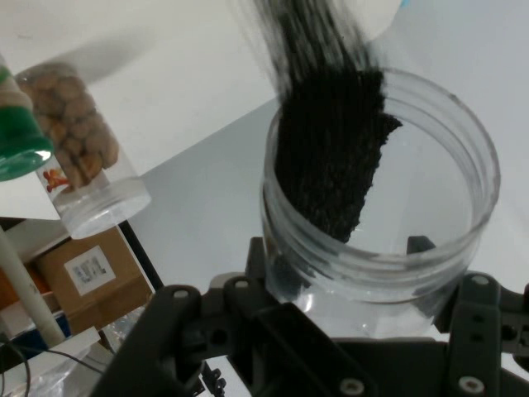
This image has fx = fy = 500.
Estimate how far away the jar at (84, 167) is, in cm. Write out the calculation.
Real size ≈ 13.0 cm
Endpoints: (31, 69), (115, 225)
Size in the image = sqrt((115 - 31)^2 + (225 - 69)^2) = 177 px
Depth = focal length * real size / size in the image = 500 * 13.0 / 177 = 36.7 cm
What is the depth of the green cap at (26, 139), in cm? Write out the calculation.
Real size ≈ 3.3 cm
Endpoints: (26, 108), (26, 173)
Size in the image = 173 - 108 = 65 px
Depth = focal length * real size / size in the image = 500 * 3.3 / 65 = 25.4 cm
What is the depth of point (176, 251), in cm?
108.3
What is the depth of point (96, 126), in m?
0.379
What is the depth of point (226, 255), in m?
1.062
